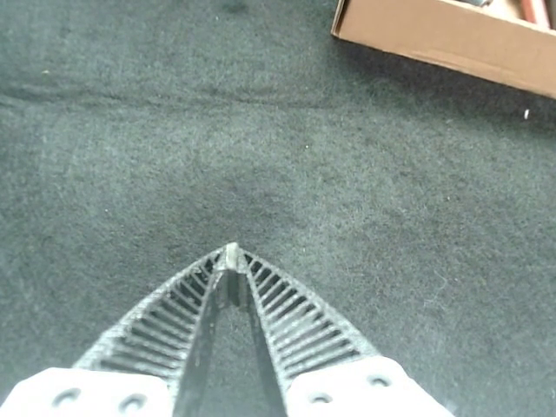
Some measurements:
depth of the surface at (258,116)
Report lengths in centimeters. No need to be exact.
18 centimeters
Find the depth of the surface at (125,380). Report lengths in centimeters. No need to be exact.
8 centimeters
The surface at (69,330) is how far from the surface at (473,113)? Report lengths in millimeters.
196 millimeters
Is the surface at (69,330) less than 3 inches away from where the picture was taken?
no
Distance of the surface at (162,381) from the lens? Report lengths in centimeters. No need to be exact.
8 centimeters
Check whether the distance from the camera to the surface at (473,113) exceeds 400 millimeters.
no
